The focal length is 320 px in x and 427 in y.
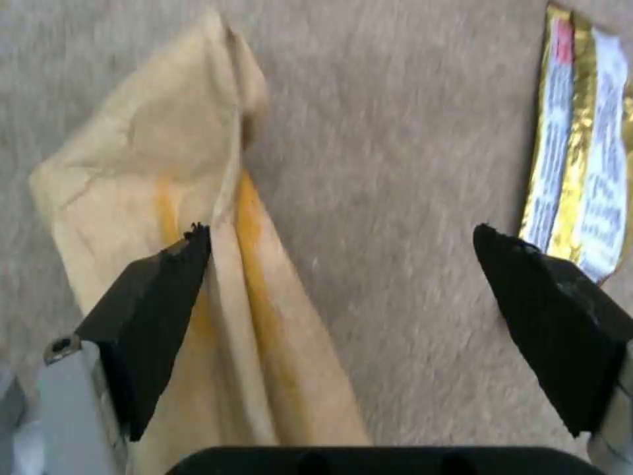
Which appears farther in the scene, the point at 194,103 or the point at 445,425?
the point at 445,425

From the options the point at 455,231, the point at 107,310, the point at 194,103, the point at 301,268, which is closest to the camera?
the point at 107,310

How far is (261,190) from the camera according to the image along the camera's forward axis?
0.17 m

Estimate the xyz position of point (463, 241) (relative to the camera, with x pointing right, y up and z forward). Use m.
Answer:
(0.090, -0.001, 0.196)

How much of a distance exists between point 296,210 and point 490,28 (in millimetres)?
178

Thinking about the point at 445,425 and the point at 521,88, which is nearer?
the point at 445,425

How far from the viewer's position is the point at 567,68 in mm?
228

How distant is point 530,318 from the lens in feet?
0.32

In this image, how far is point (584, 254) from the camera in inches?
7.58

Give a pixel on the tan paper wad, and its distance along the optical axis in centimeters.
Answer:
(198, 198), 13.7 centimeters

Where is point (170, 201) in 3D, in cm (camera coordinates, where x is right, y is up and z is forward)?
(-6.2, 1.2, 13.6)

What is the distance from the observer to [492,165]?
210mm

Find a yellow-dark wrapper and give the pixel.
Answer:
(584, 164)

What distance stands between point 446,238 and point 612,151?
13.0cm

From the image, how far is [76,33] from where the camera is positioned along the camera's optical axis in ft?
0.49

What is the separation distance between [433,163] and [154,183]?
15.5cm

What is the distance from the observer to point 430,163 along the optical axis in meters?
0.20

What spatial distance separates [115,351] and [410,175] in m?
0.17

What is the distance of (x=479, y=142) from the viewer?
21.0 cm
